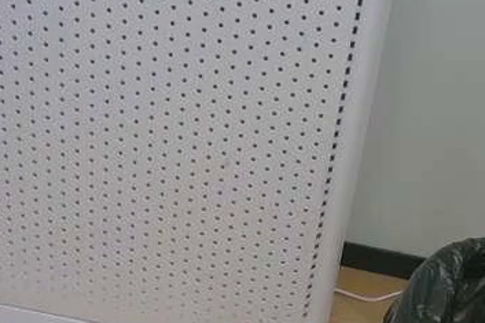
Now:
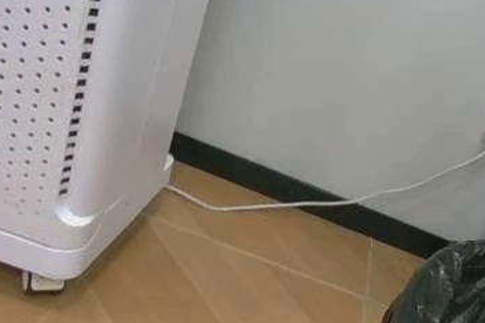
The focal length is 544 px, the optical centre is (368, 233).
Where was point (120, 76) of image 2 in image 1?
[344, 213]
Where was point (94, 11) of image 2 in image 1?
[328, 168]
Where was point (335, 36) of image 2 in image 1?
[453, 129]
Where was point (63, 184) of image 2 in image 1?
[305, 309]
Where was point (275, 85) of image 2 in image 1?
[404, 181]
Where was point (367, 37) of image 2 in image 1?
[481, 125]
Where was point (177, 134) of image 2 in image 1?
hidden
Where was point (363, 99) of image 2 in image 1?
[484, 178]
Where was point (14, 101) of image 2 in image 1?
[267, 249]
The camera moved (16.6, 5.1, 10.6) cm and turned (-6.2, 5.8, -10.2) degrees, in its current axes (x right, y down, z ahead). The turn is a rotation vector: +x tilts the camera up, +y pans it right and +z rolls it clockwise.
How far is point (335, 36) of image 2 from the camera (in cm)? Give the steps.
Same point in image 1: (453, 129)
Lens distortion: small
Corrected for the turn = (453, 129) rotated by (6.2, -5.8, 10.2) degrees = (421, 81)
Disparity in x = 421 - 335 = 86 px
Pixels from centre = 421 - 368 = 53 px
Depth = (focal length * move right - pixels from centre * move ahead) / disparity = (544 * 16.6 - 53 * 10.6) / 86 = (9030.4 - 561.8) / 86 = 8468.6 / 86 = 98.5 cm
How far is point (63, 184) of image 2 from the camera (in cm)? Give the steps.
Same point in image 1: (305, 309)
Lens distortion: small
Corrected for the turn = (305, 309) rotated by (6.2, -5.8, 10.2) degrees = (242, 233)
Disparity in x = 242 - 63 = 179 px
Pixels from centre = 242 - 368 = -126 px
Depth = (focal length * move right - pixels from centre * move ahead) / disparity = (544 * 16.6 - (-126) * 10.6) / 179 = (9030.4 - (-1335.6)) / 179 = 10366 / 179 = 57.9 cm
